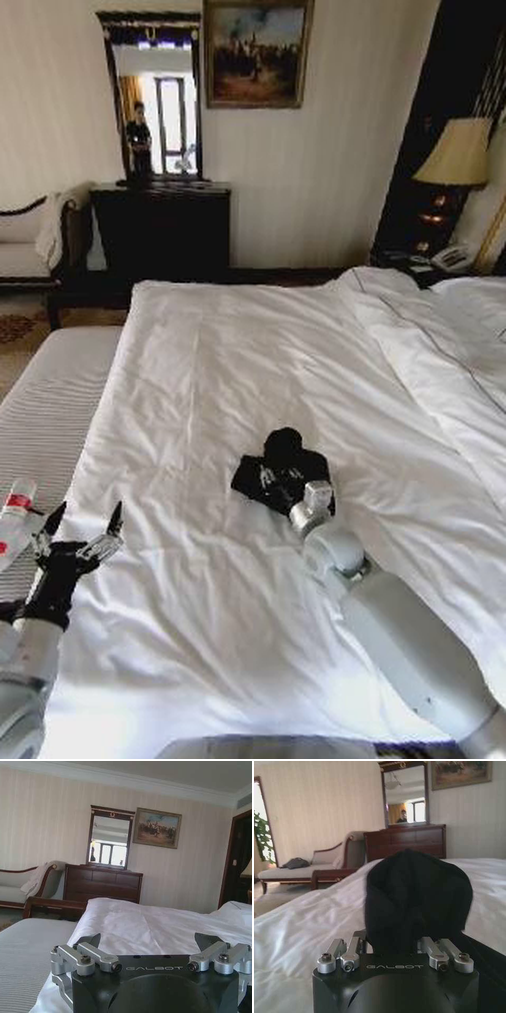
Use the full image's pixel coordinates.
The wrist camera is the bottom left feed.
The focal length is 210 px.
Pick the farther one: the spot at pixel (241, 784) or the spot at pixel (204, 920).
spot at pixel (241, 784)
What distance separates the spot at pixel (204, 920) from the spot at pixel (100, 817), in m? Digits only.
2.73
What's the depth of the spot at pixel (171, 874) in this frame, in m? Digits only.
3.71
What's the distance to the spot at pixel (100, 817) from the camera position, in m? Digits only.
3.50
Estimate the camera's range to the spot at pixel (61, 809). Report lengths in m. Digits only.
3.51
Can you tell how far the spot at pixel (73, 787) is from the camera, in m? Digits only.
3.49
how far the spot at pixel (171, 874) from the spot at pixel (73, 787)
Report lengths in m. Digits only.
2.21
